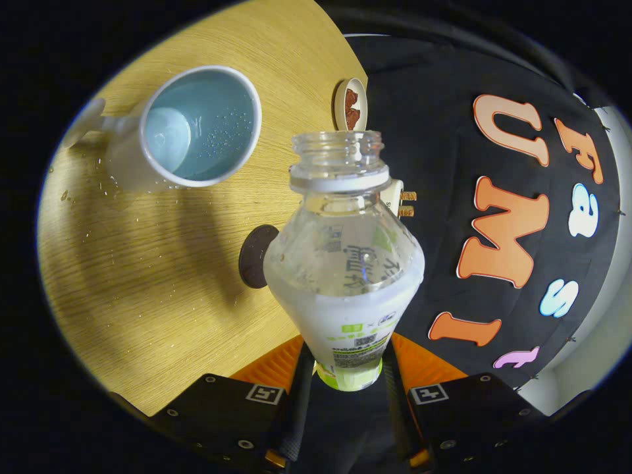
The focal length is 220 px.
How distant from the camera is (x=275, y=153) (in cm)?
30.7

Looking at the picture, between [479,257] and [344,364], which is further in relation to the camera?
[479,257]

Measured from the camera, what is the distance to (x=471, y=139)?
497 mm

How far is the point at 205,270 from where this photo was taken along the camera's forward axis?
224mm

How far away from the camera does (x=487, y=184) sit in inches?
19.46

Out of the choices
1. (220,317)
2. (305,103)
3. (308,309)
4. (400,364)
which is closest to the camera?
(308,309)

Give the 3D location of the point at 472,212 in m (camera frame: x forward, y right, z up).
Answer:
(0.530, 0.470, 0.091)

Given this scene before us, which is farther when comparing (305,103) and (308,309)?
(305,103)

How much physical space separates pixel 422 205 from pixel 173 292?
661 millimetres

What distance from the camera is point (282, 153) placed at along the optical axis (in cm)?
32.1

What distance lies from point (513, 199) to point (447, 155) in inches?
10.75

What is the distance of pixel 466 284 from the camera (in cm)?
55.5

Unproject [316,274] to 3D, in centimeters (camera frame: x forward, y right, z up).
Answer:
(6.8, 0.0, -1.4)

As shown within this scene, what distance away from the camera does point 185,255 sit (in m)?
0.20

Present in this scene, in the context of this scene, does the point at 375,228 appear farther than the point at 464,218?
No

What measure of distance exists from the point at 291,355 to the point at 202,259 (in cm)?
16.3

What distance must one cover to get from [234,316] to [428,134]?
2.488 ft

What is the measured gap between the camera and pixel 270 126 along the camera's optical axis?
27.8 cm

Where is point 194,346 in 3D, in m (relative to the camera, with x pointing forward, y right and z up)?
(0.199, -0.156, -0.147)

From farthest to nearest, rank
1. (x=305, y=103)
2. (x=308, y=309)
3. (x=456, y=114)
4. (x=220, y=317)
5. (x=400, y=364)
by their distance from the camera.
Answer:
(x=456, y=114) > (x=305, y=103) > (x=220, y=317) > (x=400, y=364) > (x=308, y=309)

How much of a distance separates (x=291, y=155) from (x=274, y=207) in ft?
0.36

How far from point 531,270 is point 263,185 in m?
0.82

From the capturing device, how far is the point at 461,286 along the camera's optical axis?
56.3cm
